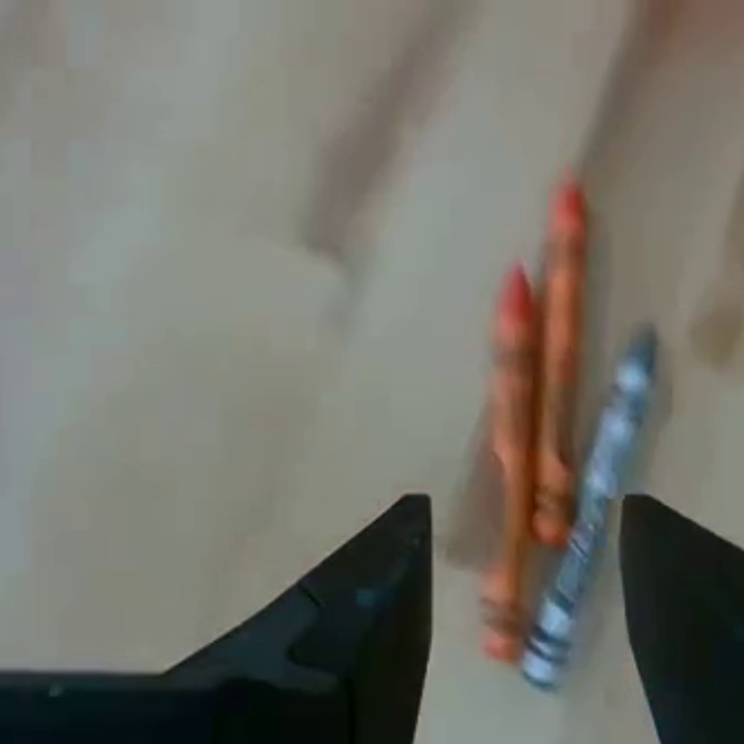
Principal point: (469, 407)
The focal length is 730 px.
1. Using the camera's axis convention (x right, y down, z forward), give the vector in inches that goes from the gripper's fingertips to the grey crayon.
[0.8, 0.2, 2.6]
